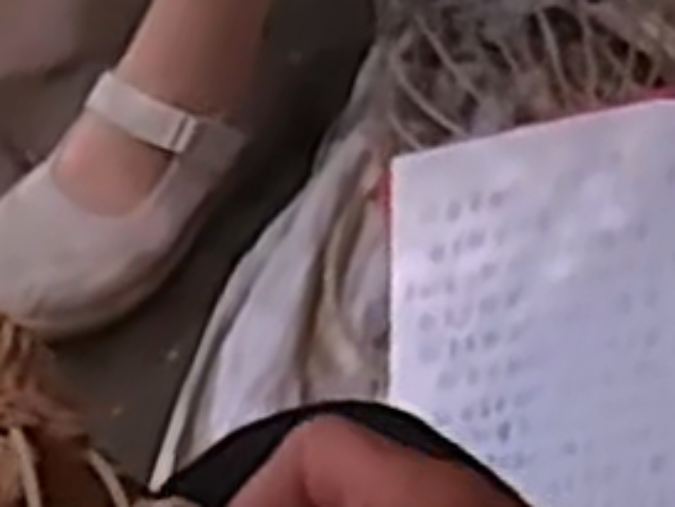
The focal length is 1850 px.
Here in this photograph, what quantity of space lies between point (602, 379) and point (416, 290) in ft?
0.42

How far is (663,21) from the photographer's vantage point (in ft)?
3.84

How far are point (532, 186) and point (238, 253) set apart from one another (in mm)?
210

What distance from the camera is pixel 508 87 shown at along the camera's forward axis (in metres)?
1.22

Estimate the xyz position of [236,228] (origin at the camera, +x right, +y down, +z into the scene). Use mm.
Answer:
(-64, -16, 1165)

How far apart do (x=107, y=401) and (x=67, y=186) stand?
0.13m

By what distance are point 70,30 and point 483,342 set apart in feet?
1.39

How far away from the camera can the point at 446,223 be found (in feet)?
3.39

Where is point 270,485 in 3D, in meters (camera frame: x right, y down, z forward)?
(-0.016, 0.055, 0.435)

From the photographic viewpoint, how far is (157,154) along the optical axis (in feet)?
3.54

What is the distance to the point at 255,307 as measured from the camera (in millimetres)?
1069

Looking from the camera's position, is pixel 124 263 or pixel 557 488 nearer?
pixel 557 488

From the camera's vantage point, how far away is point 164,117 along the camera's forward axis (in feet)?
3.53

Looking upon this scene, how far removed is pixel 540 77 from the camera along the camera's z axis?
120.7cm

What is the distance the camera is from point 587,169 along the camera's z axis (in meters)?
0.99

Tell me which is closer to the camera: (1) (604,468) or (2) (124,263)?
(1) (604,468)

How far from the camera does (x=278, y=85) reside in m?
1.18

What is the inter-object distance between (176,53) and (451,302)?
0.21 meters

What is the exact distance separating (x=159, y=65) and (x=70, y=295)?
0.461ft

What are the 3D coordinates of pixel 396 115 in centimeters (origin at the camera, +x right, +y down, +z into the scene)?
(3.6, -8.5, 114.1)
